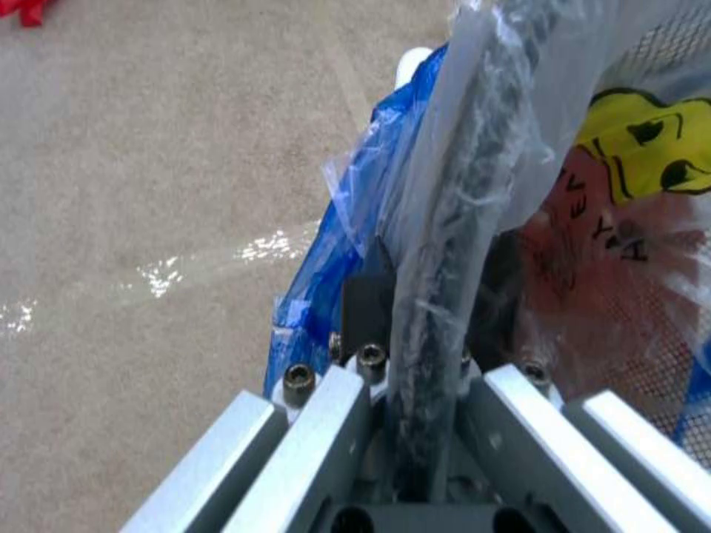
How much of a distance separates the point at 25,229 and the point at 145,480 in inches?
12.31

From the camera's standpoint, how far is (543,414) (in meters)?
0.08

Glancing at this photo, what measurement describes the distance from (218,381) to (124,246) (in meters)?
0.20

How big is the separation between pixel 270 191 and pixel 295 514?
0.55 meters

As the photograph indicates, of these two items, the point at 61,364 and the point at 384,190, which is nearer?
the point at 384,190

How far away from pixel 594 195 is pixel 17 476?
538 millimetres

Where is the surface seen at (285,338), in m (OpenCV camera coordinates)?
(-0.028, 0.022, 0.146)

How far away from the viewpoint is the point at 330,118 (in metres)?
0.68

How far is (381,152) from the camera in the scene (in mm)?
138

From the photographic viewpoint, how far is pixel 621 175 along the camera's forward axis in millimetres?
173

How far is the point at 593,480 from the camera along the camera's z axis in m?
0.06

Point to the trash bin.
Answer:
(459, 185)

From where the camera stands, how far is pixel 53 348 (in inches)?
16.71

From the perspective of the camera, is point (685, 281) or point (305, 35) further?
point (305, 35)

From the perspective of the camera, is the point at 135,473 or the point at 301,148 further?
the point at 301,148

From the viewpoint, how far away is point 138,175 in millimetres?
546

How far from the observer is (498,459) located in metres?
0.09

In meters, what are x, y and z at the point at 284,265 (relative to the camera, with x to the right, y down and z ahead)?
(-0.104, 0.001, 0.529)
